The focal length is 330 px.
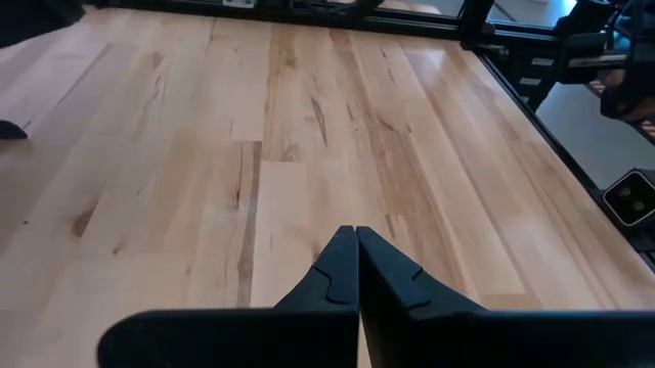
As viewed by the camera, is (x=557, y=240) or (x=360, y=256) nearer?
(x=360, y=256)

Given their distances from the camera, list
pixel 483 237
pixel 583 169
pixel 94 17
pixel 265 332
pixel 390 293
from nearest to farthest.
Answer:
1. pixel 265 332
2. pixel 390 293
3. pixel 483 237
4. pixel 583 169
5. pixel 94 17

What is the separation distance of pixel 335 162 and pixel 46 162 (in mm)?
267

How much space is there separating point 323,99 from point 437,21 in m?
0.372

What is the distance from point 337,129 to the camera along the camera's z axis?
38.8 centimetres

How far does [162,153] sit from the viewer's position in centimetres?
32.4

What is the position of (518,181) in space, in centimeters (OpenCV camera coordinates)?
(21.0, -0.7, 36.9)

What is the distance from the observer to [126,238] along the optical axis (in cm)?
25.6

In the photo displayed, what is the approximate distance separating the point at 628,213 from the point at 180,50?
1.880 feet

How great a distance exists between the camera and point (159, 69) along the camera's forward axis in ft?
1.397

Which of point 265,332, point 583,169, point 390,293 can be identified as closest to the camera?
point 265,332

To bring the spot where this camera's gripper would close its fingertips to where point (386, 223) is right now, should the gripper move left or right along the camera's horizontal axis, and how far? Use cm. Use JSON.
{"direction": "right", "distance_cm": 4.1}

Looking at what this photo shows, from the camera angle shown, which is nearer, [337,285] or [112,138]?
[337,285]

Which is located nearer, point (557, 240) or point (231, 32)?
point (557, 240)

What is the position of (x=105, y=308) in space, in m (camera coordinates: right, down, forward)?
(-0.150, 0.081, 0.219)

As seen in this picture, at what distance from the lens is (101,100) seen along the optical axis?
1.202 ft

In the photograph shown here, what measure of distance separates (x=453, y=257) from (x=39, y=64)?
0.517m

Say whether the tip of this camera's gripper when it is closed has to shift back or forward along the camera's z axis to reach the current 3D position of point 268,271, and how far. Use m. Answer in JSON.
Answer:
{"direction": "forward", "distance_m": 0.145}

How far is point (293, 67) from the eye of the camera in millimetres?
473

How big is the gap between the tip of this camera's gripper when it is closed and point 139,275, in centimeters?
20.1

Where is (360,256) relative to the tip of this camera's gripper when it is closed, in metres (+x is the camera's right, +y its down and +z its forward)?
(-0.002, -0.002, -0.025)

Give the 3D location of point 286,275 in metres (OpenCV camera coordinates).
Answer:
(-0.034, 0.067, 0.253)

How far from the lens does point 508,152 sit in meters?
0.403

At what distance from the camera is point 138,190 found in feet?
0.949

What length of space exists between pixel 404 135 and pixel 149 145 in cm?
27.9

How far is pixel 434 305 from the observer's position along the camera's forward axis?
0.060 metres

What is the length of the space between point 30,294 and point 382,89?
0.424 meters
